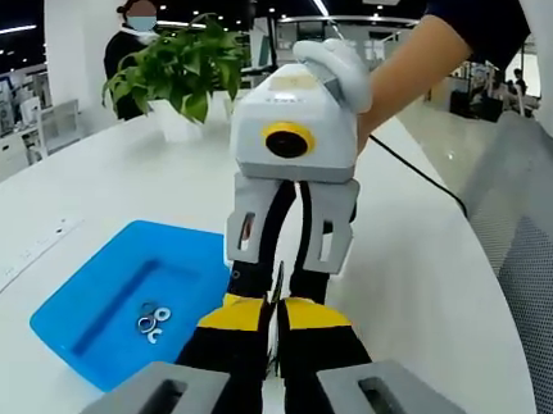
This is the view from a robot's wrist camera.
Estimate the distance that separates the potted plant at <181, 73> and the blue container at <107, 298>.
a: 0.351 metres b: 0.236 metres c: 0.776 metres d: 0.522 metres
d
Tell me the distance from the viewpoint to the potted plant at <181, 73>.
a: 1.077 metres b: 0.546 metres
b
Please tell me the depth of the blue container at <107, 298> as seen from the camera.
a: 0.216 metres b: 0.307 metres
a
Is the surface at <121, 159> set back farther from the camera than the surface at <98, 60>?
a: Yes b: No
b
Camera-to-surface at <336, 396> range?
a: 0.049 metres b: 0.032 metres c: 0.076 metres
a
